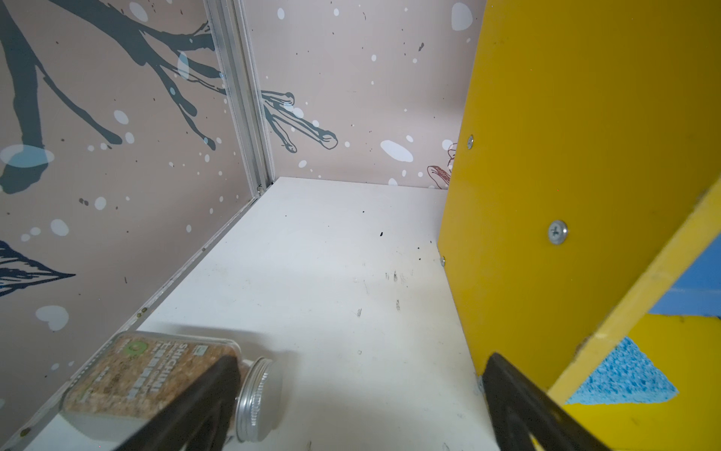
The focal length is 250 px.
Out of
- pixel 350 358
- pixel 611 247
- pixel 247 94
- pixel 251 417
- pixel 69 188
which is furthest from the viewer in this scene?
pixel 247 94

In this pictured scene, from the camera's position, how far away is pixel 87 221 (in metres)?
0.25

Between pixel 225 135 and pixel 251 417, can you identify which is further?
pixel 225 135

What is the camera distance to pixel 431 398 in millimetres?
190

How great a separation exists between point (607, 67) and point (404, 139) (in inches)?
14.77

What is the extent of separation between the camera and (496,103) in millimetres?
182

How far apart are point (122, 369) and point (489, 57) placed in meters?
0.32

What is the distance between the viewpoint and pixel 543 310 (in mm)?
129

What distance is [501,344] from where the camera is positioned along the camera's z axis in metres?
0.17

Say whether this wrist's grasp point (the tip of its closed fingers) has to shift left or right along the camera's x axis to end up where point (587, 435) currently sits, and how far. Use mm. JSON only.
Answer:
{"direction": "right", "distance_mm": 55}

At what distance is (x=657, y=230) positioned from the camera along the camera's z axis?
7.9 cm

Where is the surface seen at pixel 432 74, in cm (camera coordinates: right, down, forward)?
(11.8, -21.9, 40.9)

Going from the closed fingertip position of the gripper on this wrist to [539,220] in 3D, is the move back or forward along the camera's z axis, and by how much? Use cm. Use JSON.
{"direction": "forward", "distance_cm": 4.0}

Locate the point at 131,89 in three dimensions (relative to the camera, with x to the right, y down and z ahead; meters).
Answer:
(-0.253, -0.136, 0.282)

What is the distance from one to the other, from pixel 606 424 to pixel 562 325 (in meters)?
0.12

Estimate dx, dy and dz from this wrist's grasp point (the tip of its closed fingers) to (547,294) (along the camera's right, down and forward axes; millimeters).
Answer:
(95, -16, 33)

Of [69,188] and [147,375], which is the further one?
[69,188]

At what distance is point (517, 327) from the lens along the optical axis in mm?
150

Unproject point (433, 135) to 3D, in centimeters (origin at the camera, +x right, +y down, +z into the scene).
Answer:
(13.3, -14.0, 45.3)

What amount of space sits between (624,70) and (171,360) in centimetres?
26.0

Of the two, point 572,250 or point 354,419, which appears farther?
point 354,419

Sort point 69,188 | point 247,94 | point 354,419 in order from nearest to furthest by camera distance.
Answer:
point 354,419
point 69,188
point 247,94

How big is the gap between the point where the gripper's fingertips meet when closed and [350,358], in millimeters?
133

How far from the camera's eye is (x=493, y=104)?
0.609 ft

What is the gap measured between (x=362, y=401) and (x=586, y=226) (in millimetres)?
175

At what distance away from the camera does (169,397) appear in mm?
146

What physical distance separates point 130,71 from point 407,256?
370 millimetres
